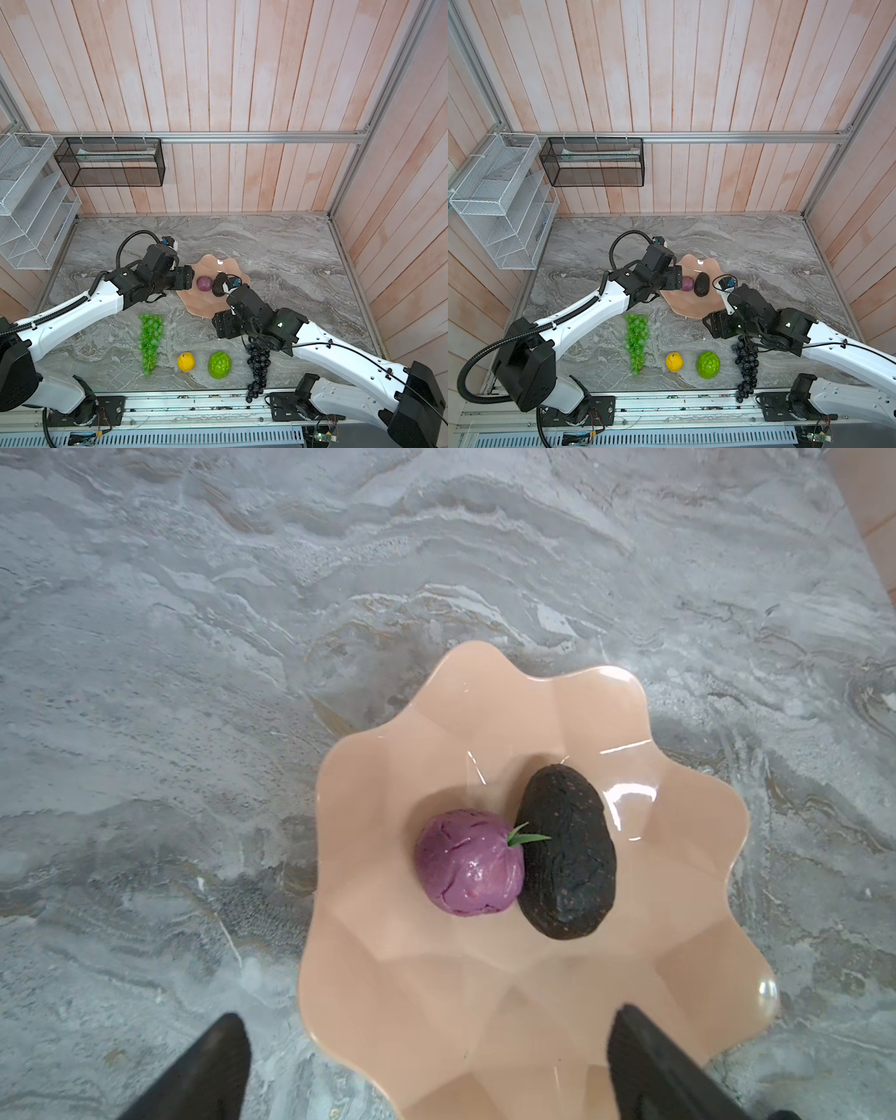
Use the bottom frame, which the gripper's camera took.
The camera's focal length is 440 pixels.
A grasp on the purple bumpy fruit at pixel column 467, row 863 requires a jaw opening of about 2 inches.
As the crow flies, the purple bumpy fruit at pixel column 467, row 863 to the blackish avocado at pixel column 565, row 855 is 2 inches.
